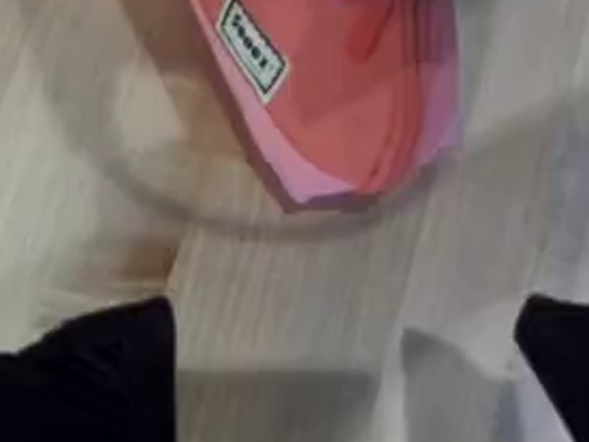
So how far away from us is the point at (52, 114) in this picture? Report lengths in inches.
I'd say 12.6in.
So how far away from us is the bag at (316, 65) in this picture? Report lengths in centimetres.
Around 26.7cm.
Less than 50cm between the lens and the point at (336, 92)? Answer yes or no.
yes
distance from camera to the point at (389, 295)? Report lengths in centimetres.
Approximately 32.0cm.
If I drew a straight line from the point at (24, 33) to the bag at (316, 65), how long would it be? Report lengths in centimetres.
My estimate is 14.0cm.
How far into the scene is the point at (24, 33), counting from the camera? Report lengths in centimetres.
Roughly 32.7cm.
